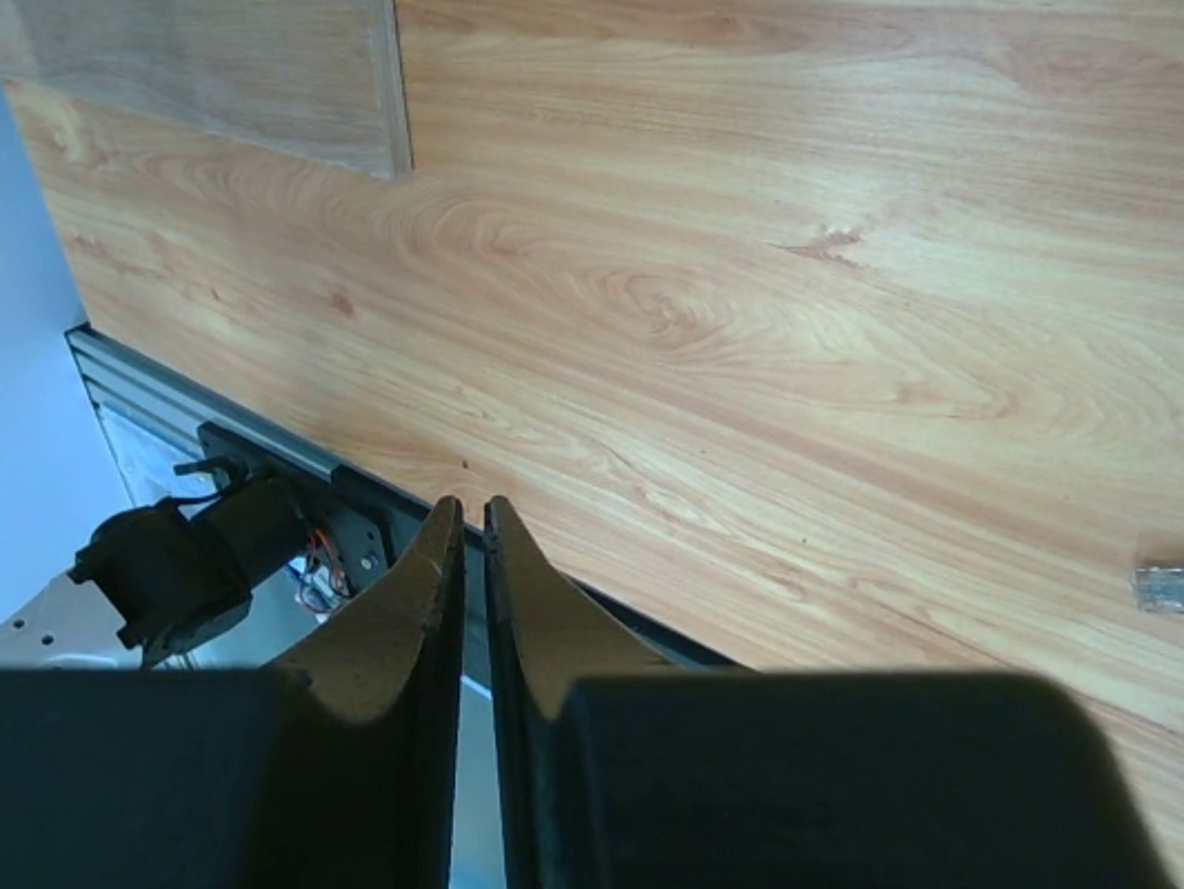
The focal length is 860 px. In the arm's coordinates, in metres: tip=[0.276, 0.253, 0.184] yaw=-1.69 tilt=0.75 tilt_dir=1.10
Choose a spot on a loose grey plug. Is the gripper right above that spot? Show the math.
Loose grey plug: at (1167, 585)
Spot straight below the gripper: (858, 208)
Offset right in the picture ≈ 0.111 m
Offset up in the picture ≈ -0.079 m
Picture right, in the arm's axes = (cos(yaw), sin(yaw)) = (cos(-1.69), sin(-1.69)) = (-0.119, -0.993)
Picture up, in the arm's axes = (-sin(yaw), cos(yaw)) = (0.993, -0.119)
Move = offset right × picture right + offset up × picture up = 0.111 × (-0.119, -0.993) + (-0.079) × (0.993, -0.119) = (-0.092, -0.101) m
Target = tip + move = (0.276, 0.253) + (-0.092, -0.101) = (0.184, 0.152) m
Distance to move = √((-0.092)² + (-0.101)²) = 0.137 m
Lined up (within 0.02 m)? 0.137 ≥ 0.02, so no
